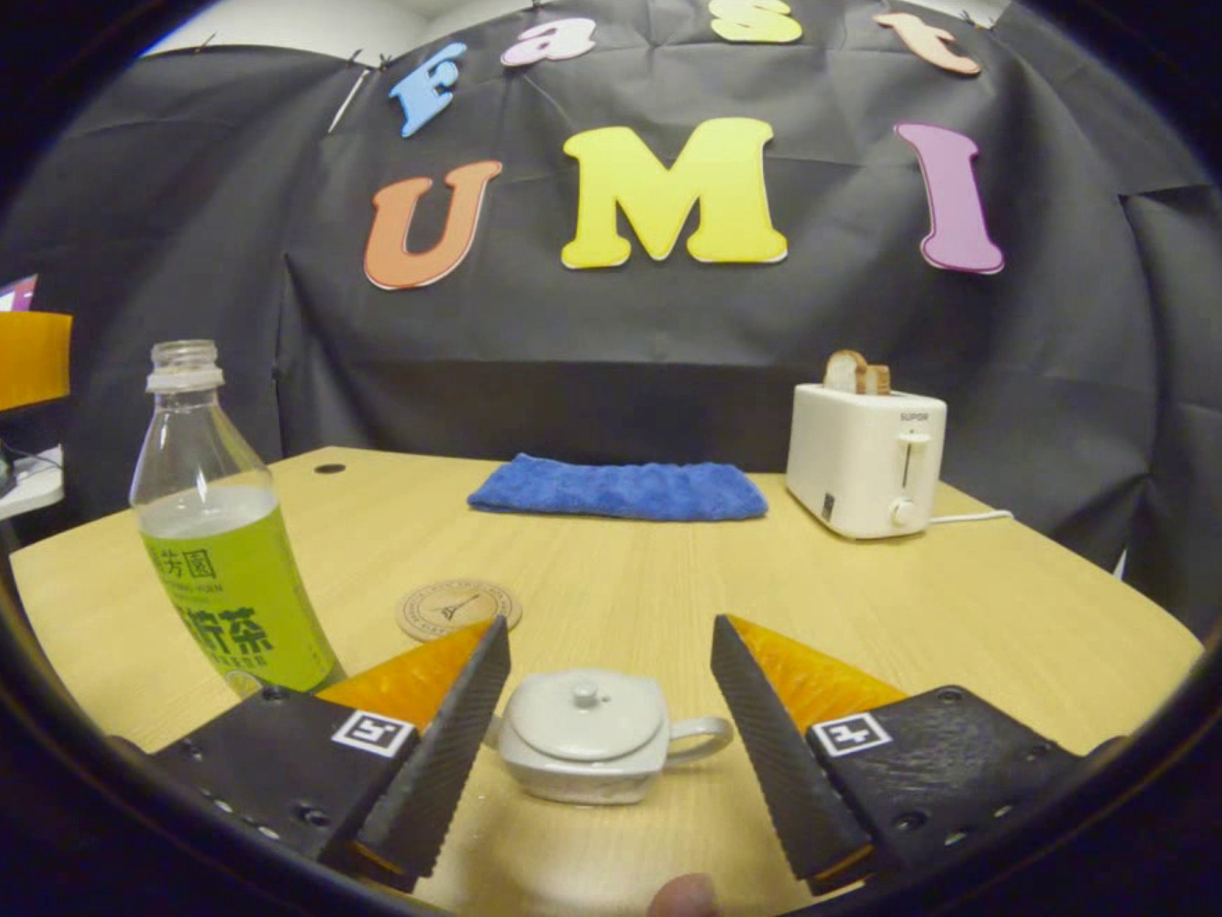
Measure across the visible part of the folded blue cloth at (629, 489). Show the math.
Physical size ≈ 34.8 cm
Edge pixels: (484, 482), (762, 496)
Size in the image = √((762 - 484)² + (496 - 482)²) = 278 px
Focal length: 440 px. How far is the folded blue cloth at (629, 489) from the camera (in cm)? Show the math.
Distance = focal length × physical size / size in the image = 440 × 34.8 / 278 = 55.1 cm
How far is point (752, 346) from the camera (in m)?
0.595
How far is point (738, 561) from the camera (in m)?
0.370
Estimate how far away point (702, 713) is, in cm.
18.2
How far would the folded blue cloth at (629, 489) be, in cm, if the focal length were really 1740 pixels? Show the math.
Distance = focal length × physical size / size in the image = 1740 × 34.8 / 278 = 217.8 cm
